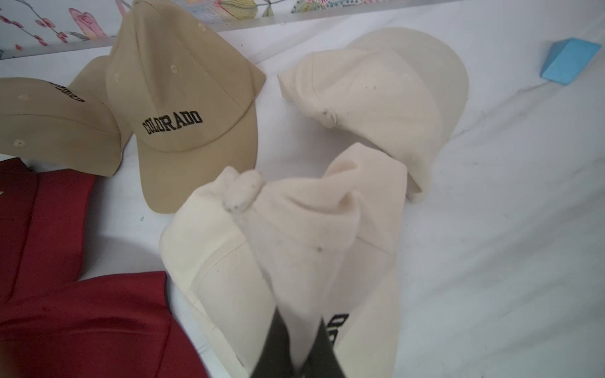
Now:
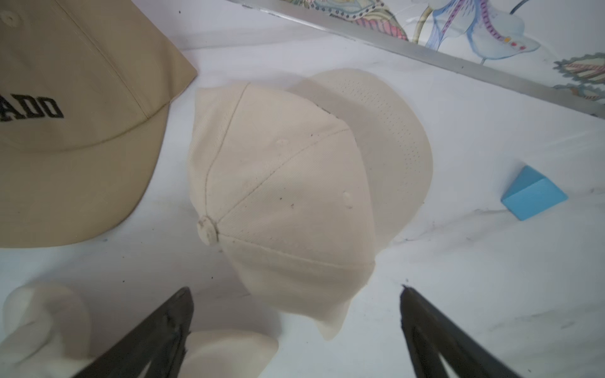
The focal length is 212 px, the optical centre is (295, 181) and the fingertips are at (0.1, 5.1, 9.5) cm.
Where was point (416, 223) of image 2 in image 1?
[467, 115]
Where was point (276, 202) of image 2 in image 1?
[364, 89]
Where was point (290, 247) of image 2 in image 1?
[383, 107]
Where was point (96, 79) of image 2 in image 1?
[215, 93]
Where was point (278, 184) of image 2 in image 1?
[361, 81]
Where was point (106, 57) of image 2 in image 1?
[218, 78]
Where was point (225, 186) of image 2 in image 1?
[330, 93]
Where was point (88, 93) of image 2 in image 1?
[212, 103]
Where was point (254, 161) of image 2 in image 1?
[341, 77]
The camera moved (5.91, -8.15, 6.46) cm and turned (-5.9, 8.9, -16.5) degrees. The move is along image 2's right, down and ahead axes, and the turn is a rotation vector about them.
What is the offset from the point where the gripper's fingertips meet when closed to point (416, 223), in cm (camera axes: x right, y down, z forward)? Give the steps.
Same point in image 1: (467, 115)
Lens distortion: small, but non-square pixels can throw off triangulation
Estimated depth ≈ 21.0 cm
Right of the camera ≈ 12.0 cm
Down from the camera ≈ 3.9 cm
Offset = (right, down, depth) - fingertips = (12.0, 3.9, 21.0) - (0.1, 5.1, 9.5) = (11.9, -1.2, 11.5) cm
Between the fingers? no
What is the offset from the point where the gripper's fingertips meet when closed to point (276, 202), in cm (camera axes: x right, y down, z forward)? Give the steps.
Same point in image 1: (364, 89)
Lens distortion: small, but non-square pixels can throw off triangulation
Estimated depth ≈ 10.7 cm
Right of the camera = (x - centre x) · depth / focal length = (276 - 295) · 10.7 / 212 = -1.0 cm
Down from the camera = (y - centre y) · depth / focal length = (202 - 181) · 10.7 / 212 = 1.1 cm
Offset = (right, down, depth) - fingertips = (-1.0, 1.1, 10.7) - (0.1, 5.1, 9.5) = (-1.1, -4.0, 1.2) cm
Between the fingers? no
